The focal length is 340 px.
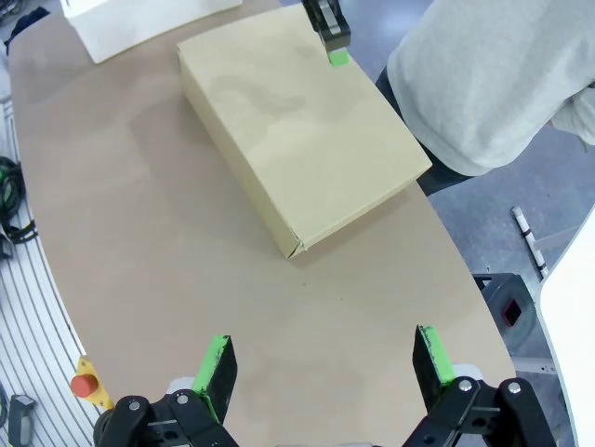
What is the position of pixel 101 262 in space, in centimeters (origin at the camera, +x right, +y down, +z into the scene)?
(-29.0, 4.6, 44.1)

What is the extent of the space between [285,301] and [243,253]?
91mm

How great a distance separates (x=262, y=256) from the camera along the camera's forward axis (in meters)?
0.48

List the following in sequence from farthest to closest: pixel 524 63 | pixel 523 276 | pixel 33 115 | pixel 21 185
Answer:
1. pixel 523 276
2. pixel 21 185
3. pixel 33 115
4. pixel 524 63

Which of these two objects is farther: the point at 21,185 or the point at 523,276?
the point at 523,276

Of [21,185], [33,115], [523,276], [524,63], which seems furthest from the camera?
[523,276]

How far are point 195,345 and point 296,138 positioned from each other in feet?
1.01

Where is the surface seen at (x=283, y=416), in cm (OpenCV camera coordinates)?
(-2.0, 26.5, 43.2)

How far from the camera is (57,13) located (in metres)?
0.53

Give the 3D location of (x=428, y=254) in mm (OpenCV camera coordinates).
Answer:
(214, 38, 521)

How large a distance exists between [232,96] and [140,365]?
38.9 cm

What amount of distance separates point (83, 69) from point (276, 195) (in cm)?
49.5

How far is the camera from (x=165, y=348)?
1.410 feet

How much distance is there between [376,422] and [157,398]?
12.88 inches

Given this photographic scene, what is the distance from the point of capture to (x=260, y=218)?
0.49 m

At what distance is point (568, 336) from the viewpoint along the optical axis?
0.52 meters

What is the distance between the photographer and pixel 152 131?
498 mm

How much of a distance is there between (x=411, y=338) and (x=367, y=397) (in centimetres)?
11.3

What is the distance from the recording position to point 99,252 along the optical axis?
444 mm

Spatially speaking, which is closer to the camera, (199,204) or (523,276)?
(199,204)

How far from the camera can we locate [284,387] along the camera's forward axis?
442 millimetres

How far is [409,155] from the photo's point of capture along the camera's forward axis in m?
0.42

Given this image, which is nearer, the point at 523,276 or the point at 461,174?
the point at 461,174
